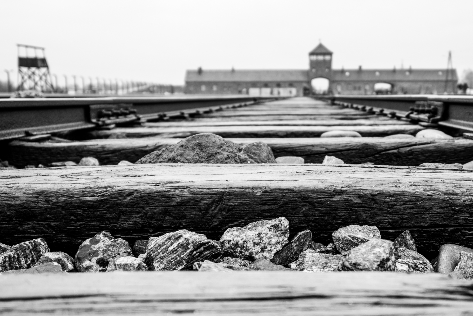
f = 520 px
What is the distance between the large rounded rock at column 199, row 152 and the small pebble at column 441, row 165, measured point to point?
about 0.68 m
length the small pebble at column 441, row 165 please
about 0.12 m
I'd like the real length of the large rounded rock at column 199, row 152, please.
about 0.34 m
